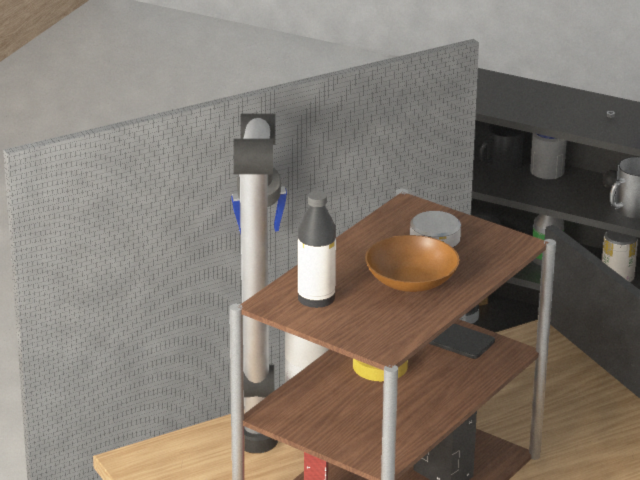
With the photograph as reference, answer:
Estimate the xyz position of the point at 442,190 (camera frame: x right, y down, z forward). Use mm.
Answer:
(250, -101, 4432)

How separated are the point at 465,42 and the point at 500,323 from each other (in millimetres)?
966

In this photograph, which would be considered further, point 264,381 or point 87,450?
point 87,450

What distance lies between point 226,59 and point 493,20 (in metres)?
0.900

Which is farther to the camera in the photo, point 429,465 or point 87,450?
point 87,450

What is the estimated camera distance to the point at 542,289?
12.193 ft

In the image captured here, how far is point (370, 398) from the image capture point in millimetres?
3653

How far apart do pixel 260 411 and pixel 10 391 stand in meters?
2.021

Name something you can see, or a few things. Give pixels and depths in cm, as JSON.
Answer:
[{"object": "bottle", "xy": [316, 254], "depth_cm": 344.0}]

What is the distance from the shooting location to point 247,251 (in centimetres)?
362.4

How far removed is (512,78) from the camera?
15.960ft

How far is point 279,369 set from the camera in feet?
14.533

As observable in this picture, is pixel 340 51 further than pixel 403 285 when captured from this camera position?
Yes

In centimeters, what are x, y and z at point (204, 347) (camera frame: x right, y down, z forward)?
(-22.9, 21.3, 430.5)

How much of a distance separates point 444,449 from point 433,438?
0.696 feet

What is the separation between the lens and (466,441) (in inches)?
148.40

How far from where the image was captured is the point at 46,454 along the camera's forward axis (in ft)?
13.870

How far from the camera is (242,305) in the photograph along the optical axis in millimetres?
3495
